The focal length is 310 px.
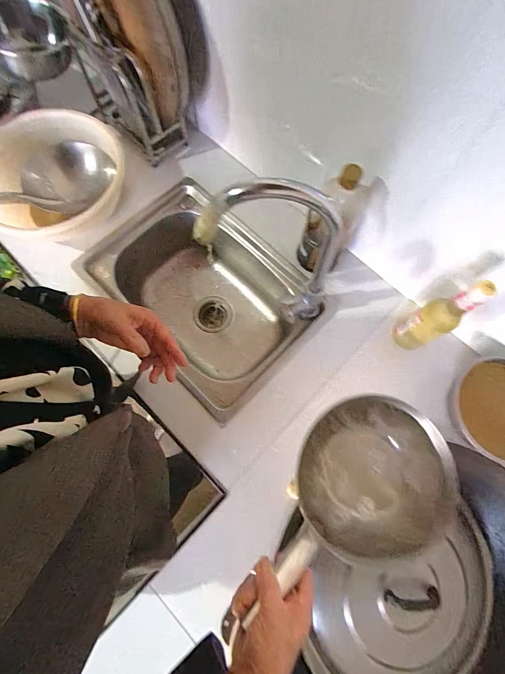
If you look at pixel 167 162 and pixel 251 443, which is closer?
pixel 251 443

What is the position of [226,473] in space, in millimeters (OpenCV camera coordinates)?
(-51, 272, 612)

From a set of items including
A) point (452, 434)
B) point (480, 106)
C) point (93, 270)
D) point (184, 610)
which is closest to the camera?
point (480, 106)

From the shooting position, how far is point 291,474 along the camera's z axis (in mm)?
602

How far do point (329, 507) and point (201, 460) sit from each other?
27.7 centimetres

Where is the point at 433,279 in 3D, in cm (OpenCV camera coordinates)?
(36.7, -11.8, 62.5)

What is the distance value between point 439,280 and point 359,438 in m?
0.376

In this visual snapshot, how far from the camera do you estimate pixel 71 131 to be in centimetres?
74.1

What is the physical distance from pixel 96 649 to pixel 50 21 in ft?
4.410

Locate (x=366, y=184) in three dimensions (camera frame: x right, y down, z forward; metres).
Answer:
(0.215, -0.286, 0.579)

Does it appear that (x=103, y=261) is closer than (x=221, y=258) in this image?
Yes

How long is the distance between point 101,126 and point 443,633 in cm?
130.1

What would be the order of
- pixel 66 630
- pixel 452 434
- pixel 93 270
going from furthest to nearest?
pixel 93 270 → pixel 452 434 → pixel 66 630

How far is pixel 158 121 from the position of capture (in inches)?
28.66

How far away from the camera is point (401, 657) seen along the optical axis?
0.565 metres

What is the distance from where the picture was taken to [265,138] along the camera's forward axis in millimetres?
1016

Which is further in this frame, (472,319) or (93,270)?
(93,270)

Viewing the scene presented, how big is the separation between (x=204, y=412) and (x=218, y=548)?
0.825 feet

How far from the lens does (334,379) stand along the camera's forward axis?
0.670 metres

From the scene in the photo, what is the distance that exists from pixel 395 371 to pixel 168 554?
0.548m

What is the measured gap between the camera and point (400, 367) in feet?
2.188

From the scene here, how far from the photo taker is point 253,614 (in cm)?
33.9

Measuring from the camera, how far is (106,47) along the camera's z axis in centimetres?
62.1
